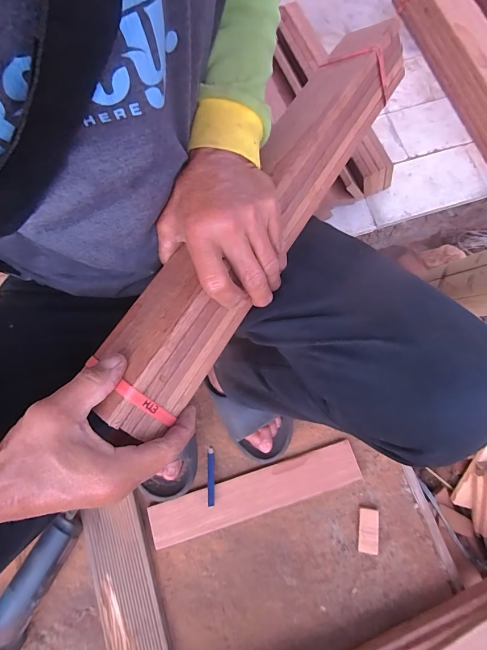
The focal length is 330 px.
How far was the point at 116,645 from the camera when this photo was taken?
499mm

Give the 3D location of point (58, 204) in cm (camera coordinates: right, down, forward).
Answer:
(-12.3, -8.0, 21.9)

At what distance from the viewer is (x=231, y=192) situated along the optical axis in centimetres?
23.8

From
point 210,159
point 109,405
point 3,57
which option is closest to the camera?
point 3,57

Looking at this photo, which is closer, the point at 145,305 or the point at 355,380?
the point at 355,380

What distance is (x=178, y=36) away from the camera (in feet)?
0.575

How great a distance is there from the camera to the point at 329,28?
615 millimetres

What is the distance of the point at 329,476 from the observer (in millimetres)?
545

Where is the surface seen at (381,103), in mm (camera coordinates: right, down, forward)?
(154, -246, 366)

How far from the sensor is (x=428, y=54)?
0.597m

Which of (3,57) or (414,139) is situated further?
(414,139)

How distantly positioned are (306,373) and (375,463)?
0.389 m

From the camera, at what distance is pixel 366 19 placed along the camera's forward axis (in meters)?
0.634

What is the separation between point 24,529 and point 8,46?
338mm

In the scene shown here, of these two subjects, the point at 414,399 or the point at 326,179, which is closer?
the point at 414,399

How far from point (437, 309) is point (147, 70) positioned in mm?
222

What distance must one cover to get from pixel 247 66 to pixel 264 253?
0.153 metres

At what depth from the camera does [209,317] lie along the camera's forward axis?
10.07 inches

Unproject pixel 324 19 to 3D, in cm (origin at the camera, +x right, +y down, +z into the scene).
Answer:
(15.2, -57.4, 61.8)

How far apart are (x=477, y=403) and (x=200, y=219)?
0.206 m

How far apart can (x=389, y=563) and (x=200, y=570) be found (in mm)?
305

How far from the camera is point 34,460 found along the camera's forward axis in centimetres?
19.0

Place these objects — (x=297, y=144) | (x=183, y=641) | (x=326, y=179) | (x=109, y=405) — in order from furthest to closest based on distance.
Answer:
(x=183, y=641) > (x=326, y=179) > (x=297, y=144) > (x=109, y=405)
